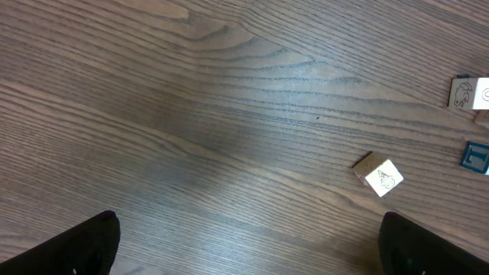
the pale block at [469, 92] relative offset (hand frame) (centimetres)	right by 22.2, up by 0.5, forward by 16.8
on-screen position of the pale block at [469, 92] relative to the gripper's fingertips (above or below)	above
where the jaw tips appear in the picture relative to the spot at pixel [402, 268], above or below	above
